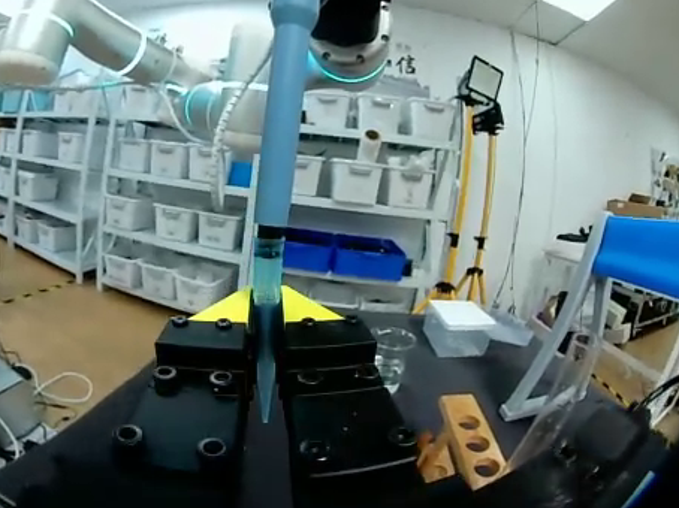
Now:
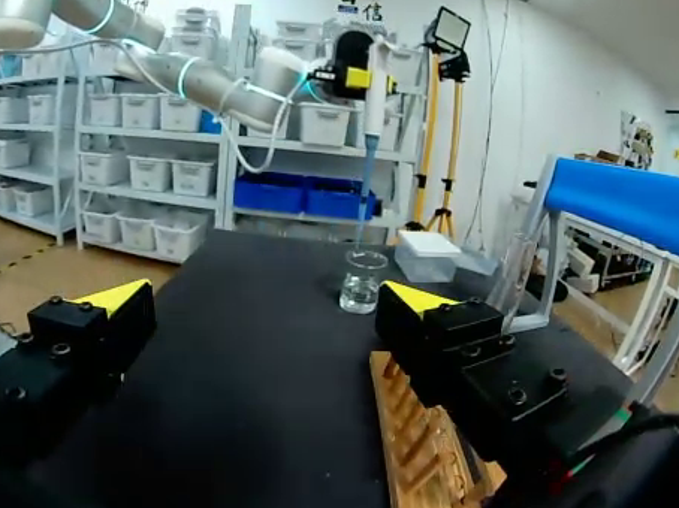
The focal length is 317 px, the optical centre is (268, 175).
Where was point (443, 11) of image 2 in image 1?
[476, 60]
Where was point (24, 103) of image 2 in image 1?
[54, 139]
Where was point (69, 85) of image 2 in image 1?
[100, 126]
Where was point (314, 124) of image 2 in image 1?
[346, 181]
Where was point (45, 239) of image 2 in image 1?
[64, 276]
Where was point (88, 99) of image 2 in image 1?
[118, 142]
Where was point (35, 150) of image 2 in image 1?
[62, 186]
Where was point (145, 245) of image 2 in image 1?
[166, 294]
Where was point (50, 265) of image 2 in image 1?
[66, 301]
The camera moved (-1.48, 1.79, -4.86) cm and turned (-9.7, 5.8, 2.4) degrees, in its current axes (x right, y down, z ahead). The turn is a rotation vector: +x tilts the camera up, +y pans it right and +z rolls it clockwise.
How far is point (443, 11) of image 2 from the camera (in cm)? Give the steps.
Same point in image 1: (476, 60)
Lens distortion: too large to triangulate
Estimated depth ≈ 137.6 cm
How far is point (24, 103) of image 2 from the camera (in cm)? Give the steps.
Same point in image 1: (54, 139)
Lens distortion: too large to triangulate
Estimated depth ≈ 226.6 cm
